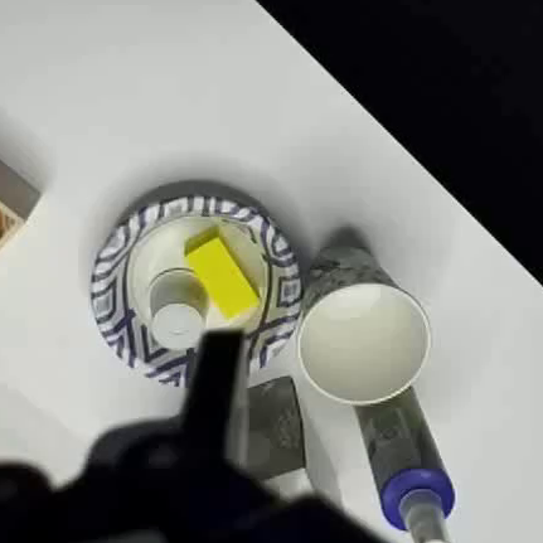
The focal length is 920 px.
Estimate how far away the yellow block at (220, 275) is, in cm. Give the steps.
Real size ≈ 6.7 cm
Edge pixels: (196, 237), (244, 313)
Size in pixels = √((244 − 196)² + (313 − 237)²) = 90 px
Distance = focal length × real size / size in pixels = 920 × 6.7 / 90 = 68.5 cm
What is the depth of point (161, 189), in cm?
67.6
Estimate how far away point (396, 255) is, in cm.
71.5
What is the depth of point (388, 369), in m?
0.621
